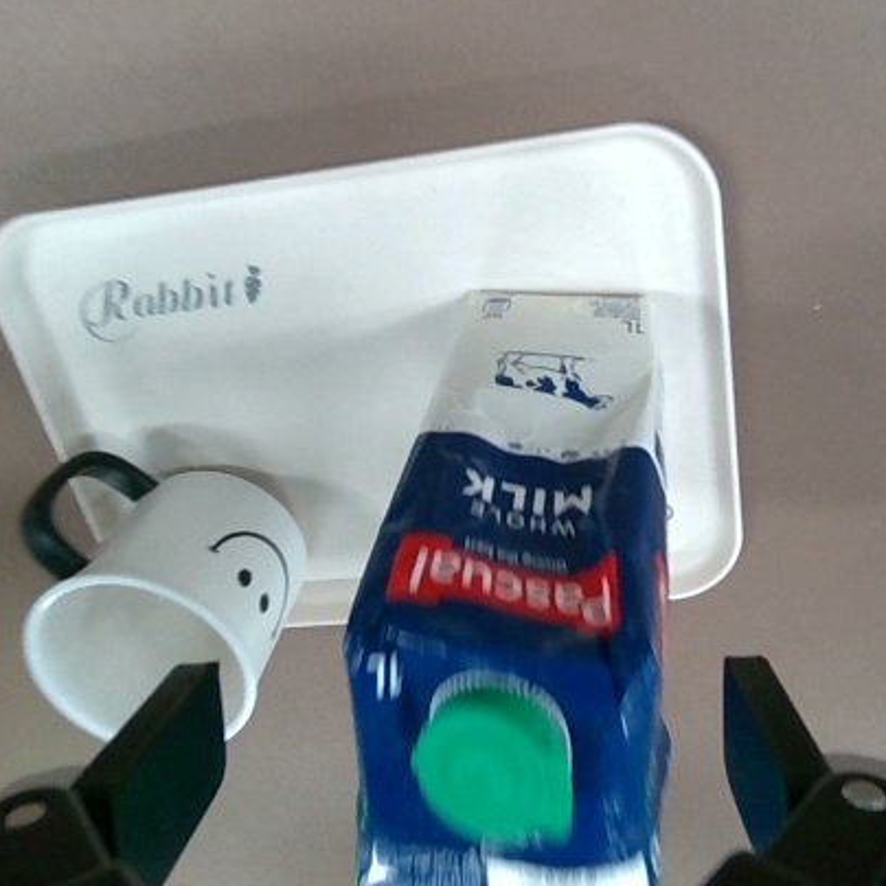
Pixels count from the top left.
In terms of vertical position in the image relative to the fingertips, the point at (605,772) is further down.
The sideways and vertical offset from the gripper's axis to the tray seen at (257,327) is 10.4 cm to the left and 5.1 cm up.
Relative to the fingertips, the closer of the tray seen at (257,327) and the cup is the cup.
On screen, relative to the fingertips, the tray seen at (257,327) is higher.
